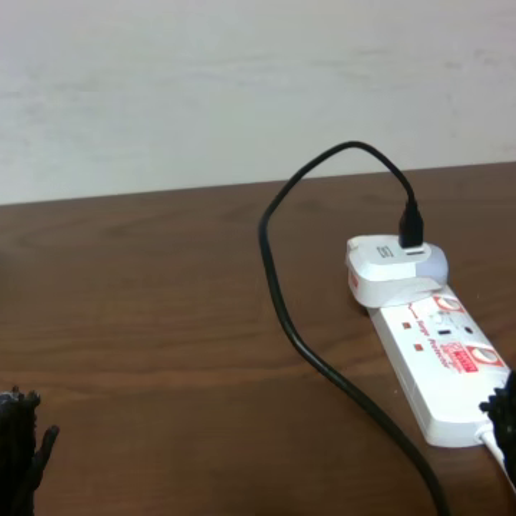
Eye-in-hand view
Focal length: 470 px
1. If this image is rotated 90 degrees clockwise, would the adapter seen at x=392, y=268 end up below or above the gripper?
Below
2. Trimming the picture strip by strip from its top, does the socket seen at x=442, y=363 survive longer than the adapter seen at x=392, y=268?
Yes
